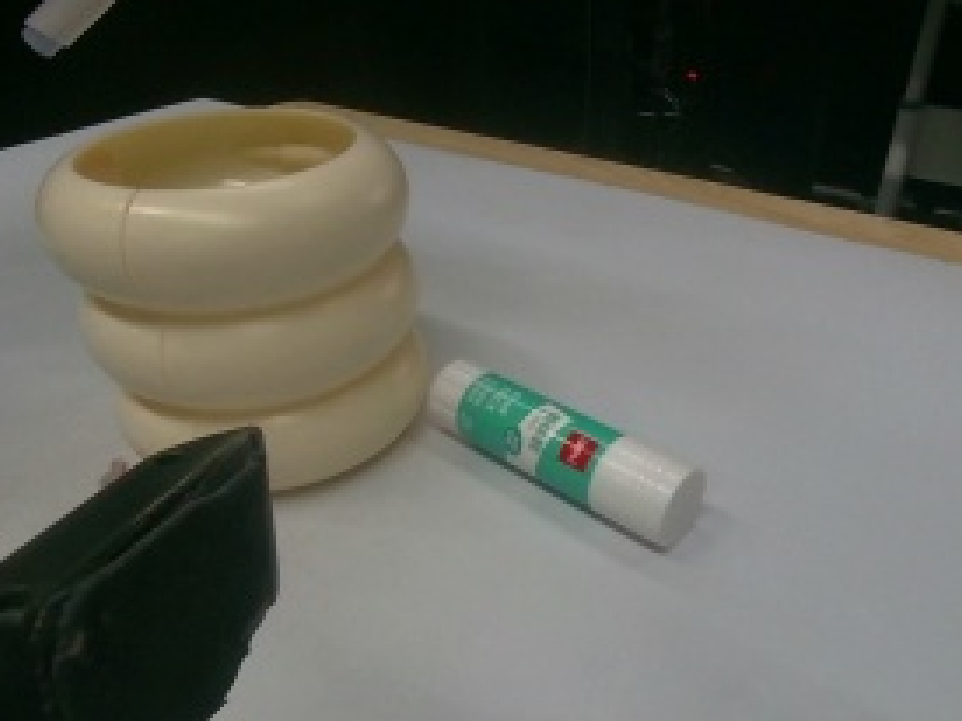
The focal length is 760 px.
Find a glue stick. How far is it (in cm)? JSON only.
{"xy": [620, 477], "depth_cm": 22.1}
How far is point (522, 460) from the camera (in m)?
0.242
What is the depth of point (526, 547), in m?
0.227
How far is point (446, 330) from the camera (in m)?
0.329
